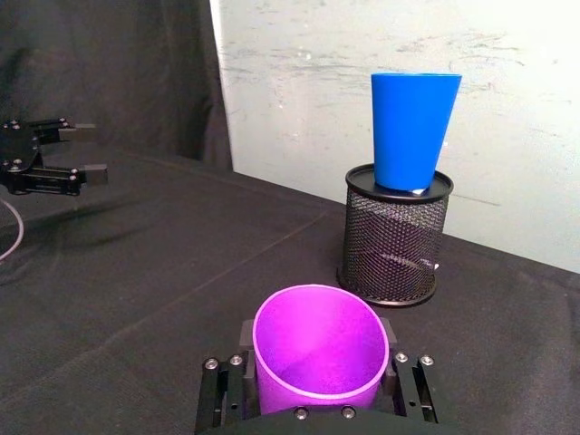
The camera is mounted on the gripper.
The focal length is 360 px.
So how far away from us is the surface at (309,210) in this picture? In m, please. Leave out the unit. 0.477
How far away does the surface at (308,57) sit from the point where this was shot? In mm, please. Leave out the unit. 779
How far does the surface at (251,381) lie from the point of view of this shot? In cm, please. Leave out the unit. 13.2
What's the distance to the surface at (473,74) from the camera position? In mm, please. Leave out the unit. 574
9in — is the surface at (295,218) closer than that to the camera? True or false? False
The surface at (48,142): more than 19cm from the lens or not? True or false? True
